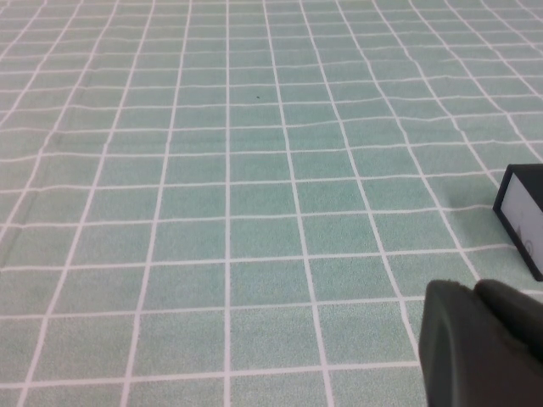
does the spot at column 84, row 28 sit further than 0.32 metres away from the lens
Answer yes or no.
yes
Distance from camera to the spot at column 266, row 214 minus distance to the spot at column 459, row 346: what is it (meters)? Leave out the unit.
0.260
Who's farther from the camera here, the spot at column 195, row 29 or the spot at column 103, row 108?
spot at column 195, row 29
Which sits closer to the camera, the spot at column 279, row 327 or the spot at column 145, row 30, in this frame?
spot at column 279, row 327
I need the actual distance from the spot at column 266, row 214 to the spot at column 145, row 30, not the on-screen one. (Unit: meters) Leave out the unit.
0.354
